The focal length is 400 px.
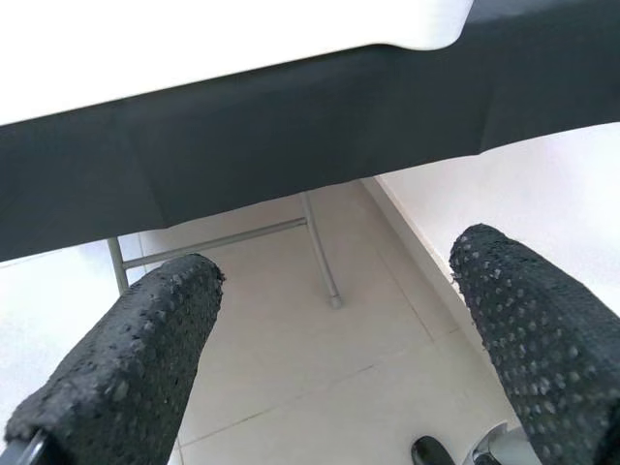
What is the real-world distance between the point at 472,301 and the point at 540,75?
32.3cm

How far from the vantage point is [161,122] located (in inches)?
11.13

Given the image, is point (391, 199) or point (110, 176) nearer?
point (110, 176)

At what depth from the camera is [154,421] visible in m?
0.065

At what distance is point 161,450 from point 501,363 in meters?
0.068

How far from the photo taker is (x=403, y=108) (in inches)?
12.85

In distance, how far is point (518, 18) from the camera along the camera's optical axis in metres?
0.295

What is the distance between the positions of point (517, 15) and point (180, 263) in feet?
1.062

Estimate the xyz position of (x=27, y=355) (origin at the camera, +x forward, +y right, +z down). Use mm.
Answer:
(843, -646, 286)

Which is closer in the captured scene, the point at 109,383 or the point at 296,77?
the point at 109,383

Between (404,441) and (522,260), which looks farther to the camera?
(404,441)

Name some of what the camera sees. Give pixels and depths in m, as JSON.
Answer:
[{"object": "thin metal surface leg", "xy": [320, 247], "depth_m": 0.954}]

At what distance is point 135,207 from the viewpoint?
353 millimetres

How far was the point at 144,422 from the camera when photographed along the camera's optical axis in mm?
62

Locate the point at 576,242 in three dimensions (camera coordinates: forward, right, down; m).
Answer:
(0.566, 0.379, 0.024)

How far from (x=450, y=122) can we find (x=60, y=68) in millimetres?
300

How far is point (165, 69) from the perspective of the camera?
0.778ft

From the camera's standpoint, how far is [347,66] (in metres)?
0.282
